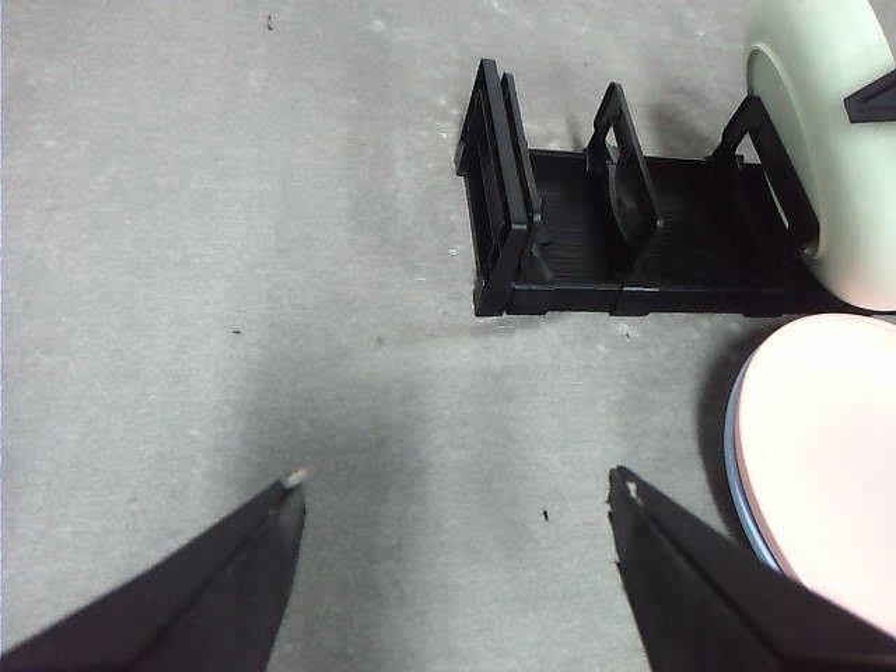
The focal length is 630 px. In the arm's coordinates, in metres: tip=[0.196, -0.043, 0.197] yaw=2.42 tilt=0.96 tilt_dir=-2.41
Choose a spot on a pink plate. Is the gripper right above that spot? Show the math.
Pink plate: pixel (825, 450)
Spot straight below the gripper: (390, 641)
Gap right in the image ≈ 0.238 m
Gap up in the image ≈ 0.102 m
Image right, in the arm's axes = (cos(yaw), sin(yaw)) = (cos(2.42), sin(2.42)) = (-0.751, 0.661)
Image up, in the arm's axes = (-sin(yaw), cos(yaw)) = (-0.661, -0.751)
Move = gap right × image right + gap up × image up = 0.238 × (-0.751, 0.661) + 0.102 × (-0.661, -0.751) = (-0.246, 0.081) m
New position = tip + move = (0.196, -0.043) + (-0.246, 0.081) = (-0.050, 0.038) m
Distance to move = √((-0.246)² + 0.081²) = 0.259 m
Lined up (within 0.02 m)? 0.259 ≥ 0.02, so no
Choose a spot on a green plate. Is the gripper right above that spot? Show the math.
Green plate: pixel (819, 128)
Spot straight below the gripper: (390, 641)
Gap right in the image ≈ 0.173 m
Gap up in the image ≈ 0.198 m
Image right, in the arm's axes = (cos(yaw), sin(yaw)) = (cos(2.42), sin(2.42)) = (-0.751, 0.661)
Image up, in the arm's axes = (-sin(yaw), cos(yaw)) = (-0.661, -0.751)
Move = gap right × image right + gap up × image up = 0.173 × (-0.751, 0.661) + 0.198 × (-0.661, -0.751) = (-0.261, -0.034) m
New position = tip + move = (0.196, -0.043) + (-0.261, -0.034) = (-0.065, -0.077) m
Distance to move = √((-0.261)² + (-0.034)²) = 0.263 m
Lined up (within 0.02 m)? 0.263 ≥ 0.02, so no
